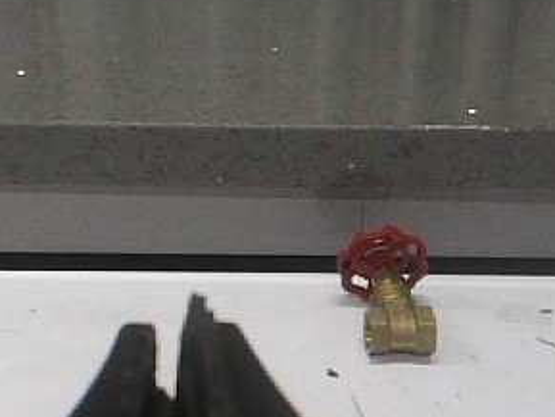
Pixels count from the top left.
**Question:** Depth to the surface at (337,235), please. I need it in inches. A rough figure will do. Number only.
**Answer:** 23

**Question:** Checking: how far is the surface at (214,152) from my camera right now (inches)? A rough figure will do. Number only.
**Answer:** 22

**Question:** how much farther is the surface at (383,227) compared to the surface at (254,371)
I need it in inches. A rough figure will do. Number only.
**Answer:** 19

